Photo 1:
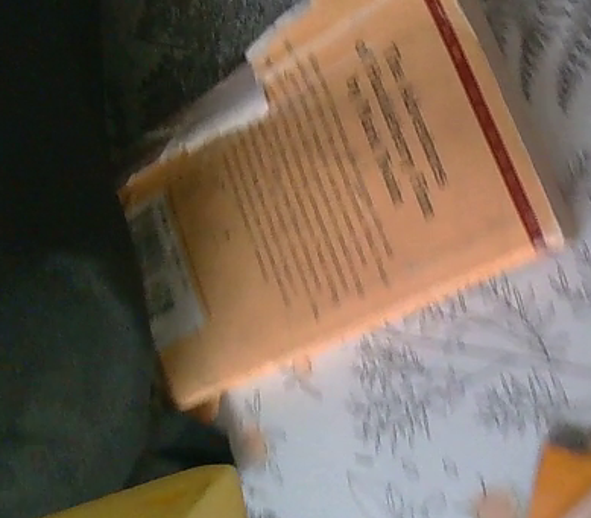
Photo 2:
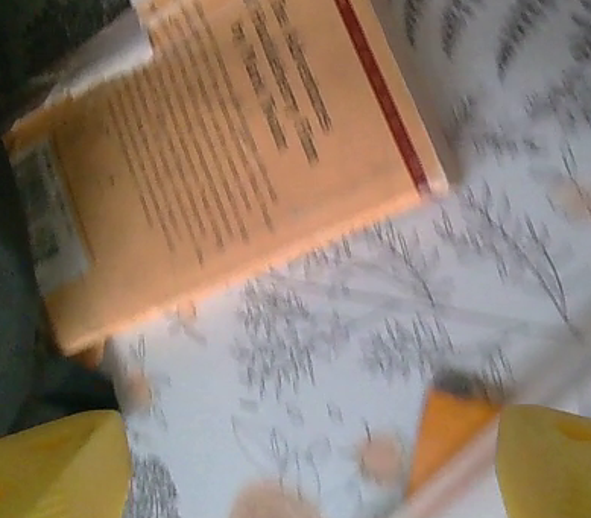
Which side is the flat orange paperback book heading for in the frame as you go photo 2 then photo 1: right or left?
right
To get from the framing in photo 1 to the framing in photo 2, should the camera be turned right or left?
right
